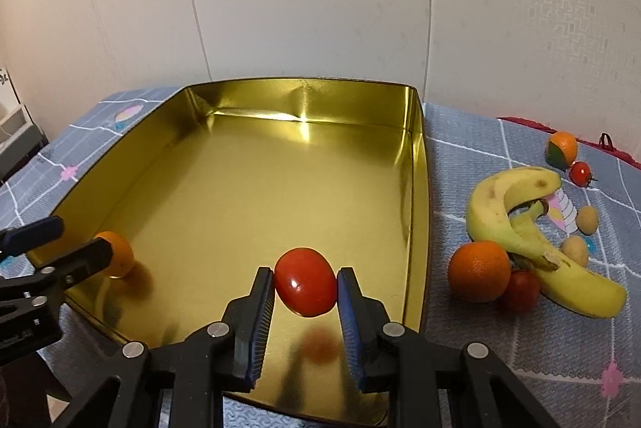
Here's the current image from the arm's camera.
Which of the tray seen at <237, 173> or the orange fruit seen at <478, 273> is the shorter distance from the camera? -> orange fruit
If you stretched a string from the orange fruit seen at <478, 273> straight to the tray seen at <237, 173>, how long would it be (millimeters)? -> 215
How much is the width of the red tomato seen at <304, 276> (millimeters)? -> 25
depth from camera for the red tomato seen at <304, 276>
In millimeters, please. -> 114
